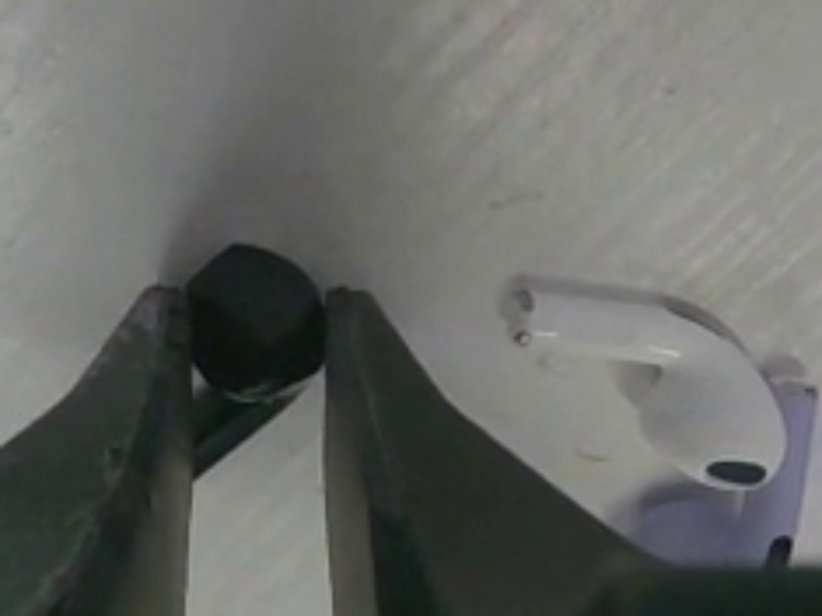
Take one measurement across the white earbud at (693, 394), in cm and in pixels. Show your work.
True size ≈ 3.1 cm
Opposite edges: (555, 284), (783, 465)
Apparent size = sqrt((783 - 555)^2 + (465 - 284)^2) = 291 px
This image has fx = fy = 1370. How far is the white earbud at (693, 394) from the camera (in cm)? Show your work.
Distance = focal length * true size / apparent size = 1370 * 3.1 / 291 = 14.6 cm
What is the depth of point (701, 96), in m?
0.144
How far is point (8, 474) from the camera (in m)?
0.092
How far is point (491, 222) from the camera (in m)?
0.149
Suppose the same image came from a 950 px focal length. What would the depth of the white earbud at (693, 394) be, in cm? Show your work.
Distance = focal length * true size / apparent size = 950 * 3.1 / 291 = 10.1 cm
